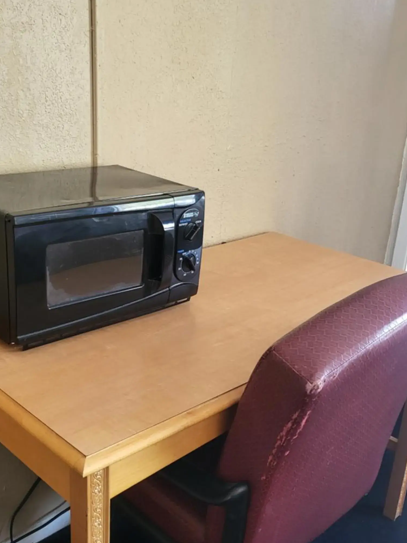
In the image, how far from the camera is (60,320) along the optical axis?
1088mm

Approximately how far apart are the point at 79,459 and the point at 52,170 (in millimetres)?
741

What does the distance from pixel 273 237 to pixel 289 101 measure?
0.42 meters

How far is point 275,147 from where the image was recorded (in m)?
1.88

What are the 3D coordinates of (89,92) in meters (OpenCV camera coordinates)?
(-0.26, -0.40, 1.36)

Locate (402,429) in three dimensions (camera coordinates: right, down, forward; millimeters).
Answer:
(591, 469, 1710)

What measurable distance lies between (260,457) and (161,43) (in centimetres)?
104

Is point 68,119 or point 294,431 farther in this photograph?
point 68,119

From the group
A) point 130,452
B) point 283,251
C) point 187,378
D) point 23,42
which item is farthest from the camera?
point 283,251

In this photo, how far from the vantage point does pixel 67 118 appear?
134 centimetres

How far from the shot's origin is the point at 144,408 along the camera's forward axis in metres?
0.91

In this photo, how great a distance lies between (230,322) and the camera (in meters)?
1.25

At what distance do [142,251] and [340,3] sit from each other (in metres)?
1.20

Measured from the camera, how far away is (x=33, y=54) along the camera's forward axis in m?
1.25

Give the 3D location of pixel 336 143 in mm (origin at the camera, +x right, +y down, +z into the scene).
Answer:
(467, -447, 2089)

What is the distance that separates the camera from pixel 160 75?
1.49 metres

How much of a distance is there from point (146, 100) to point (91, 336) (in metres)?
0.65

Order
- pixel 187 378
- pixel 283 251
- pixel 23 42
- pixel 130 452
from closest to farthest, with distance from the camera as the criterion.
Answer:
pixel 130 452 → pixel 187 378 → pixel 23 42 → pixel 283 251

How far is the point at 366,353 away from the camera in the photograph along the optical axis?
0.83m

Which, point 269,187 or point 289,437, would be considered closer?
point 289,437

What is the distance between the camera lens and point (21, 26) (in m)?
1.21

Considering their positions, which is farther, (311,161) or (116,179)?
(311,161)

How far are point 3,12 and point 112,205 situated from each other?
17.5 inches
